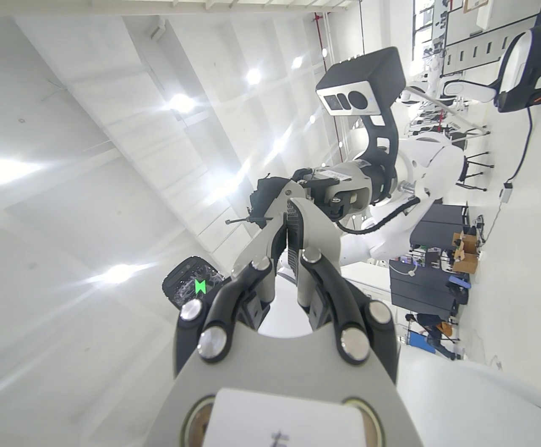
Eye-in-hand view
Prompt: farther from camera: the surface at (x=167, y=248) or the surface at (x=491, y=323)?
Response: The surface at (x=167, y=248)

Prompt: Give the range difference of the surface at (x=381, y=272) relative to the surface at (x=468, y=324). Write numbers in words.
Response: Seven feet

Prompt: Judging from the image, how far is the surface at (x=381, y=272) from the surface at (x=65, y=101)? Write numbers in words.
Response: Twenty-seven feet

Prompt: Depth check: is the surface at (x=114, y=301) in front of the surface at (x=65, y=101) from the camera's point of view? (Y/N)
Response: N

Prompt: Measure the straight-line distance from the surface at (x=167, y=248) to the surface at (x=468, y=324). Write numbers in words.
Response: Twenty-one feet

Prompt: Depth of the surface at (x=258, y=86) from the viewer? Write numbers in words.
Response: Eighteen feet

Prompt: Between the surface at (x=491, y=323) and the surface at (x=258, y=86), how far is it? Write numbers in words.
Response: Twenty-three feet

